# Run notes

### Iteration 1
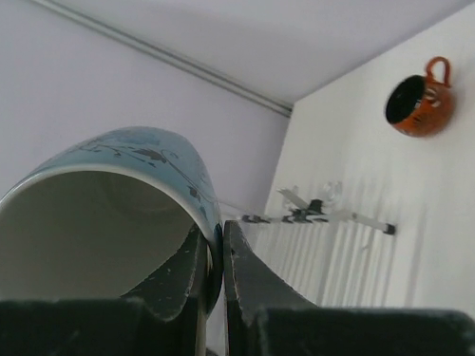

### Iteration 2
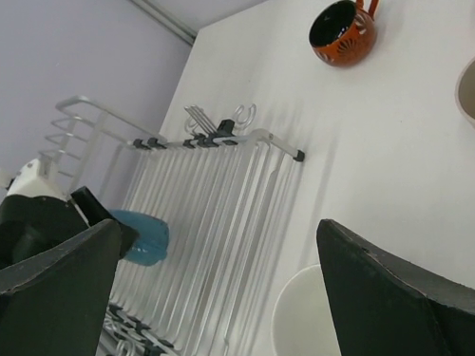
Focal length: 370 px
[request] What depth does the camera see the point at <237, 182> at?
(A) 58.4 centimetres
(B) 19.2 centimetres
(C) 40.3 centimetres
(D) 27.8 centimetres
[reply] (A) 58.4 centimetres
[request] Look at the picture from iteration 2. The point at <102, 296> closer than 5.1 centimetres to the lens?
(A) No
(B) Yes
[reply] (A) No
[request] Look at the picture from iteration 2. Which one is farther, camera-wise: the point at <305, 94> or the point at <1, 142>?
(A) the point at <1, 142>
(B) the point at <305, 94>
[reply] (A) the point at <1, 142>
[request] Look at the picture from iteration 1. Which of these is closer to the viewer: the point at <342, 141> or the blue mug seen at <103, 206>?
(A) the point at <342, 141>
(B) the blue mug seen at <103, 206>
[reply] (B) the blue mug seen at <103, 206>
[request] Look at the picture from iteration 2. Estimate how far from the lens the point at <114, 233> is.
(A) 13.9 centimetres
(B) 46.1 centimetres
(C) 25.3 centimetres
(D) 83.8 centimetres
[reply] (A) 13.9 centimetres
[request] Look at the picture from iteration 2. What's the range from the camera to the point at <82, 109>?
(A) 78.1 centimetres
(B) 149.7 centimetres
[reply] (A) 78.1 centimetres
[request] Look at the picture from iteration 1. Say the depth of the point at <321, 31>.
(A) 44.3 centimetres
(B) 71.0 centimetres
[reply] (B) 71.0 centimetres
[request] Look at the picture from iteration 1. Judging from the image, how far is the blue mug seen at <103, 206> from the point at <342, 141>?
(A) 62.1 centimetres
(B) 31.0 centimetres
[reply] (A) 62.1 centimetres
